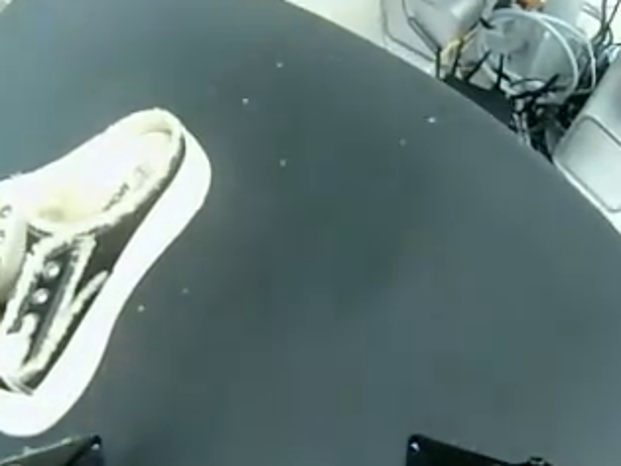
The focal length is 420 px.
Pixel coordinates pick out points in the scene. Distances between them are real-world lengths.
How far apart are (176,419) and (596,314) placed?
28.4 cm

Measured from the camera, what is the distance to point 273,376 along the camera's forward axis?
0.239 metres

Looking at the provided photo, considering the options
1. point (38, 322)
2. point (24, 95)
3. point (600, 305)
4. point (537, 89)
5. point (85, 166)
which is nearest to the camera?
point (38, 322)

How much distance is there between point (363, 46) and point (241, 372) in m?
0.261

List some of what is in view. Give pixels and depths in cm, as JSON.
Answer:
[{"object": "shoe", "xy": [75, 267], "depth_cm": 20.0}]

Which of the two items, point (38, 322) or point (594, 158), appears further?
point (594, 158)

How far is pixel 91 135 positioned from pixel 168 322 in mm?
193

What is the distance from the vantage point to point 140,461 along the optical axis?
232 mm

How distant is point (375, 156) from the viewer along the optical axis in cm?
27.6

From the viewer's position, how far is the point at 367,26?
1.258 meters

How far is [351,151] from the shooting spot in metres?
0.280

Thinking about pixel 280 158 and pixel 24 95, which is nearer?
pixel 280 158

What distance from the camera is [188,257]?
273 mm

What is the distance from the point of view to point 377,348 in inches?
9.30

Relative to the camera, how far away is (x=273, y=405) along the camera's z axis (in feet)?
0.766

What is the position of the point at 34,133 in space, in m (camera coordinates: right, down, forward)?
(-0.273, -0.114, 0.349)

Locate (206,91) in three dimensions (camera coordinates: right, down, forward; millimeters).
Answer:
(-81, -117, 319)

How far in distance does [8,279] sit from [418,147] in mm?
289
